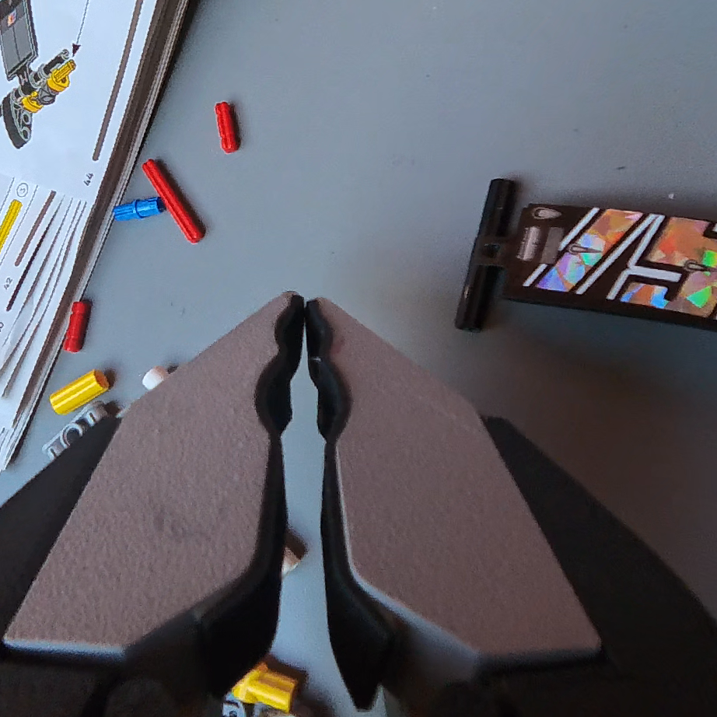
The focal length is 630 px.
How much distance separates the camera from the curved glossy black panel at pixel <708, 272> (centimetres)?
Approximately 14.2 cm
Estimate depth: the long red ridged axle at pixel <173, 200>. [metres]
Approximately 0.184 m
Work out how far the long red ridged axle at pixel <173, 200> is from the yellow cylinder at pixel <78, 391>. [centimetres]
Approximately 6.3 cm
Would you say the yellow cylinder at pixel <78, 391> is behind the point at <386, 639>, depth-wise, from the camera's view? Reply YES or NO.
YES
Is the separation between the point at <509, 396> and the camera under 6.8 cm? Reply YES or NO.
NO
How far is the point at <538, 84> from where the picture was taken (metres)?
Approximately 0.175 m
